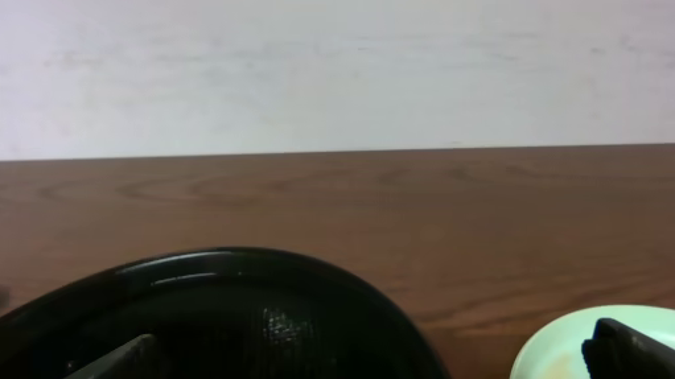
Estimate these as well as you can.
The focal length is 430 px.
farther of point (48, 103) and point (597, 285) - Point (48, 103)
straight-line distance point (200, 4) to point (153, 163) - 9.0 inches
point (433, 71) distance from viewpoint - 22.1 inches
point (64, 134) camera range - 25.3 inches
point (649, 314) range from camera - 10.7 inches
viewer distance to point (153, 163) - 24.8 inches
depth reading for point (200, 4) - 21.4 inches
